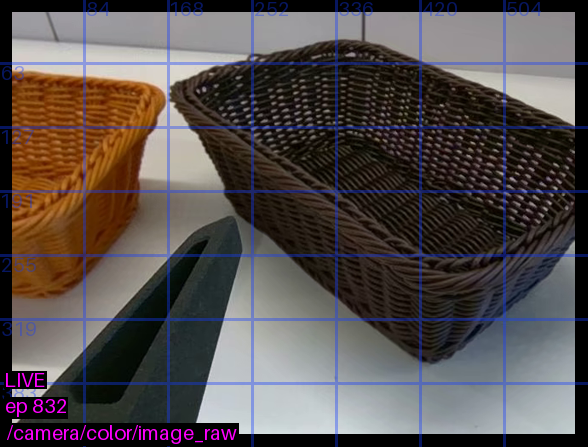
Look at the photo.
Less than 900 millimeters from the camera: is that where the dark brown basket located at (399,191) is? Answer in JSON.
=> {"value": true}
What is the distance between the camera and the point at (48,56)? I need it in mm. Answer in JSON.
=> {"value_mm": 773}
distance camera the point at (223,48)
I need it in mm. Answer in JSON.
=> {"value_mm": 783}
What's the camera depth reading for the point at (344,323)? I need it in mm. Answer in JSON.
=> {"value_mm": 384}
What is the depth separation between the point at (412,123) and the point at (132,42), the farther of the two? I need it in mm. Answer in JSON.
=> {"value_mm": 264}
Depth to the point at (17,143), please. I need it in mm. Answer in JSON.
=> {"value_mm": 517}
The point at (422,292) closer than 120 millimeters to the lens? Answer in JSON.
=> {"value": false}
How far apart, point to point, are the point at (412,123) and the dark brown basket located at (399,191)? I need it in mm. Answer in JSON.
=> {"value_mm": 74}
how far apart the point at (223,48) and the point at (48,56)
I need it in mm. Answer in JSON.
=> {"value_mm": 235}
